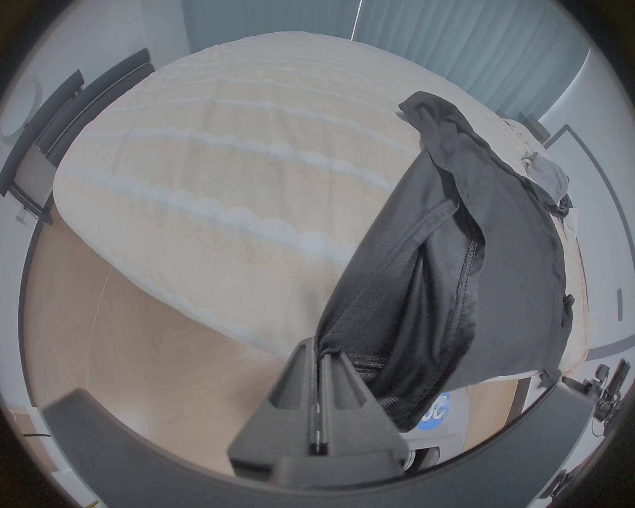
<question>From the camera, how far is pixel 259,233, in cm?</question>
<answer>11.1 cm.</answer>
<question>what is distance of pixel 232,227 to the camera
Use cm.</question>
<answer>10.9 cm.</answer>
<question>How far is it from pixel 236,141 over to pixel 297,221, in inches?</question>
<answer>4.3 in.</answer>
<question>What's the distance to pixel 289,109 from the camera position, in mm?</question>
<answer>163 mm.</answer>
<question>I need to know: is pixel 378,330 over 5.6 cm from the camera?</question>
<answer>Yep.</answer>
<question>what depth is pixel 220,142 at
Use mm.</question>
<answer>135 mm.</answer>
